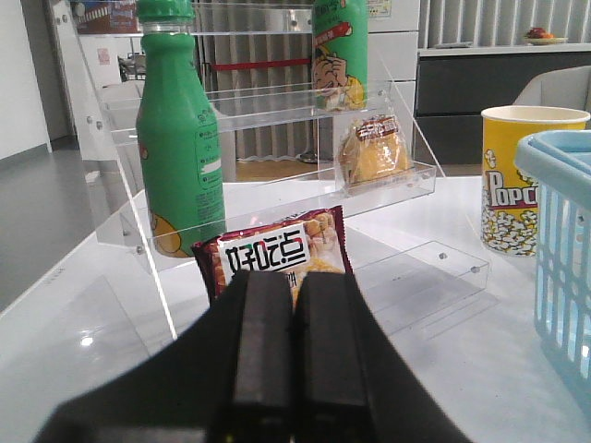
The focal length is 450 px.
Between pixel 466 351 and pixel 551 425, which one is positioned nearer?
pixel 551 425

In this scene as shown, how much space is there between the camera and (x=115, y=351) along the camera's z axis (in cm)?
43.2

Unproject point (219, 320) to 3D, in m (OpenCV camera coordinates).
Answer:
(-0.015, 0.024, 0.090)

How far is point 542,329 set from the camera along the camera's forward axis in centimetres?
40.4

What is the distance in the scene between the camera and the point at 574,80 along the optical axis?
1568 millimetres

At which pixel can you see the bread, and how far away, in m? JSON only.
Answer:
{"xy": [374, 153], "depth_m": 0.502}

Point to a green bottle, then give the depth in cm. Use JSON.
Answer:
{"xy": [178, 148], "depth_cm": 35.8}

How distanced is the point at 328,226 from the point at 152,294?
24.7cm

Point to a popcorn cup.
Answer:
[524, 178]

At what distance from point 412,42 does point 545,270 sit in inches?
125.52

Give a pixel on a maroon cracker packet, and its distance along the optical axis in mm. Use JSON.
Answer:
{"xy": [278, 253], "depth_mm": 375}

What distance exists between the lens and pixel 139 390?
6.6cm

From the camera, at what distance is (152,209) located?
1.258 ft

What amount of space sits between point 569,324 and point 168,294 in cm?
40.1

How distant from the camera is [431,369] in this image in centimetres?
39.4

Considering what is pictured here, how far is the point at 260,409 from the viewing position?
0.227 feet

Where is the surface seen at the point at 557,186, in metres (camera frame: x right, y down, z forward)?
(0.176, -0.009, 0.307)

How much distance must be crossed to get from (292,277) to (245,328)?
0.296m

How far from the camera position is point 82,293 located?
0.538 m

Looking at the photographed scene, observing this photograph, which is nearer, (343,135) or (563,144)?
(563,144)

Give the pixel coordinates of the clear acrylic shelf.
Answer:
(278, 110)

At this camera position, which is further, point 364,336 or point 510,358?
point 510,358
